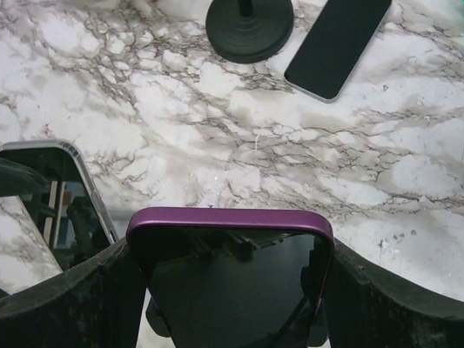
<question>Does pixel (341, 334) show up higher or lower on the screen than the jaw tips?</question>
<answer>In the picture, pixel (341, 334) appears lower than the jaw tips.</answer>
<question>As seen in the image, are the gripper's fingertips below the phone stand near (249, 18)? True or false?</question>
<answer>True.</answer>
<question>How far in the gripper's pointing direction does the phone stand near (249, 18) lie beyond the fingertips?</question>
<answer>Looks like 35.1 cm.</answer>
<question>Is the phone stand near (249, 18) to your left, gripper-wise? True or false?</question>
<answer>false</answer>
